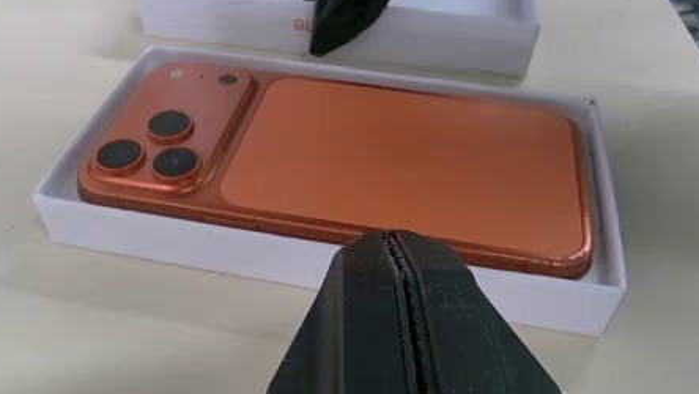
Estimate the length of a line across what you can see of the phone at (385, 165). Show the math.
Physical size ≈ 14.4 cm
Opposite edges: (113, 123), (587, 197)
Size in pixels = √((587 - 113)² + (197 - 123)²) = 480 px
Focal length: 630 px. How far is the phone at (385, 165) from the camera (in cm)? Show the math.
Depth = focal length · physical size / size in pixels = 630 · 14.4 / 480 = 18.9 cm
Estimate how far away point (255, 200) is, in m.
0.173
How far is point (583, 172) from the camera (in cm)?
18.6
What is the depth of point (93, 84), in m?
0.251
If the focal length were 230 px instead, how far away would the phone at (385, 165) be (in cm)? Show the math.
Depth = focal length · physical size / size in pixels = 230 · 14.4 / 480 = 6.9 cm
